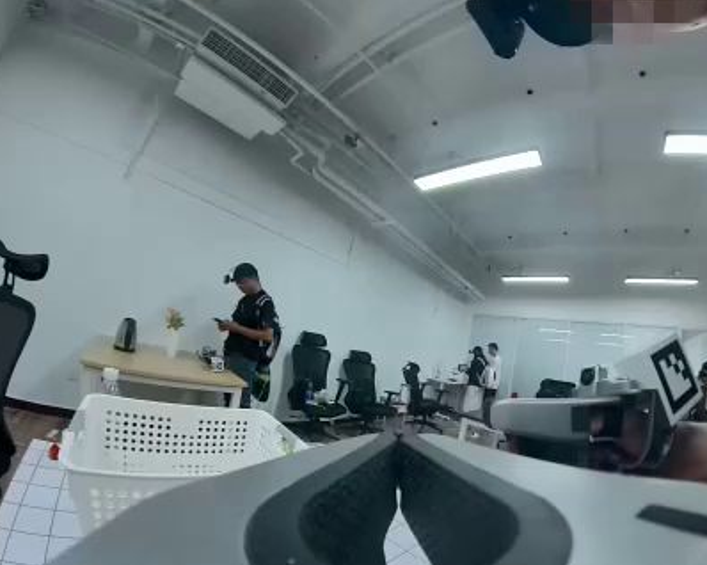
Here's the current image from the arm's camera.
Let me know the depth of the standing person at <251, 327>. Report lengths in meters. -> 2.17 meters
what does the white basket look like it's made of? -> plastic
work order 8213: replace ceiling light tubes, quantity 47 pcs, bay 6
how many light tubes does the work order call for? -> 47 pcs
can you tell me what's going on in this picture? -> it's a wide view of a bright white office-like room with a white plastic basket up close, some black office chairs, a wooden-topped table and a few people standing around.
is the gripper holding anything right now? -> no, there's nothing between its dark fingertips.
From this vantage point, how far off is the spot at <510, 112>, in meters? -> 2.29 meters
